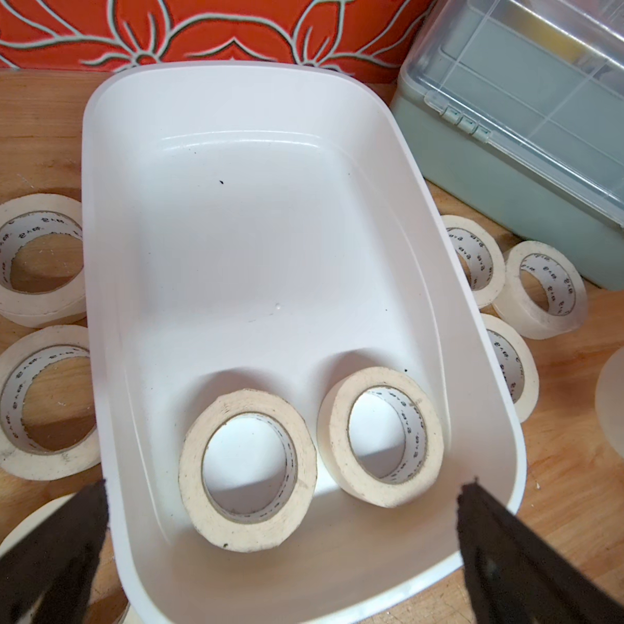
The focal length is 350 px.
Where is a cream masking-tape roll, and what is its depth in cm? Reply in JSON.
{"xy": [246, 531], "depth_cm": 27.1}
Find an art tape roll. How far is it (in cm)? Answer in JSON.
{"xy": [34, 215], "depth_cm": 33.2}
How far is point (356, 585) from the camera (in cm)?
24.7
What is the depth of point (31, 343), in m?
0.290
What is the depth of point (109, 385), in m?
0.243
